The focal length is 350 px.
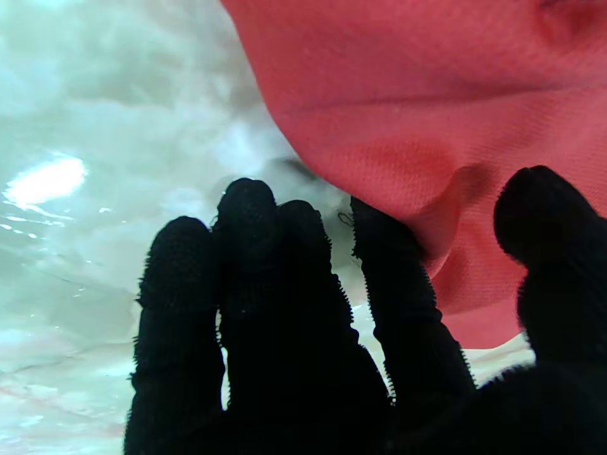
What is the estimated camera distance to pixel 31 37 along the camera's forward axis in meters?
0.077

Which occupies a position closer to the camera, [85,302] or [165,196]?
[165,196]

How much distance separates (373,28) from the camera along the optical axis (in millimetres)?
70

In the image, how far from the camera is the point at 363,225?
109mm

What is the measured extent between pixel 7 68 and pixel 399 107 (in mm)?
89

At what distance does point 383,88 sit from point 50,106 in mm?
79

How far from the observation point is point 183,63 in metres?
0.084

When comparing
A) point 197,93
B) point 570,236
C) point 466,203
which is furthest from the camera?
point 466,203

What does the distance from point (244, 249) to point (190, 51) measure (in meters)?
0.050

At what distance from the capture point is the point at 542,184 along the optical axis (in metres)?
0.071

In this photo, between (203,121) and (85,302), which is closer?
(203,121)

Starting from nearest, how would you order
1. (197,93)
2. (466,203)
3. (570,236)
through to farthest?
1. (570,236)
2. (197,93)
3. (466,203)

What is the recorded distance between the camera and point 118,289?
0.143 m

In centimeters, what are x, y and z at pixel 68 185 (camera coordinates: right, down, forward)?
(-6.6, -1.2, 10.5)

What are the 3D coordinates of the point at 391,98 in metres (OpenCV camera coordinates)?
(0.022, -0.032, 0.084)

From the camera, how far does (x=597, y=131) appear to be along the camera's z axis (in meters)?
0.106

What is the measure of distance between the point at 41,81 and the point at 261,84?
0.160 ft

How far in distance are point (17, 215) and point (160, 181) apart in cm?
4.3

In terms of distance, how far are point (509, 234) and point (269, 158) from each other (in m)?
0.069

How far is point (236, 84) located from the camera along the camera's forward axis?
0.089m

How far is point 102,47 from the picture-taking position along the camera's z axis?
80mm

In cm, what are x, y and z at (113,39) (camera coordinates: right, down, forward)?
(-4.1, -4.1, 7.9)

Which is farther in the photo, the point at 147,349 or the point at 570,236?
the point at 147,349
